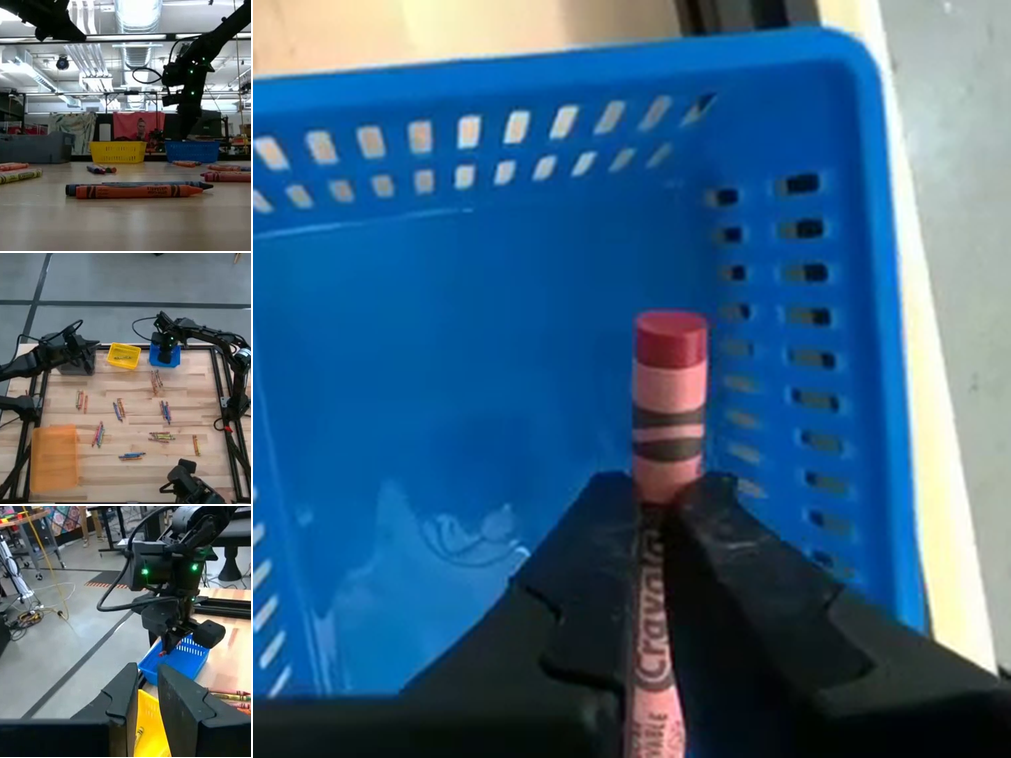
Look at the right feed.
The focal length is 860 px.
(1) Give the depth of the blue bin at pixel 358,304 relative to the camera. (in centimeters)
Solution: 16.0 centimeters
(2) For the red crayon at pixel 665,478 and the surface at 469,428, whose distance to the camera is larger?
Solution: the surface at 469,428
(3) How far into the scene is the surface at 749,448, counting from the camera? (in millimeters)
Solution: 167 millimeters
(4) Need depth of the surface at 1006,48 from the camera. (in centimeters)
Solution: 108.5 centimeters
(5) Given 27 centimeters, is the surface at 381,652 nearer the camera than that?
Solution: yes
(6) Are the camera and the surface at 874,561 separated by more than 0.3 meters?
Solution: no
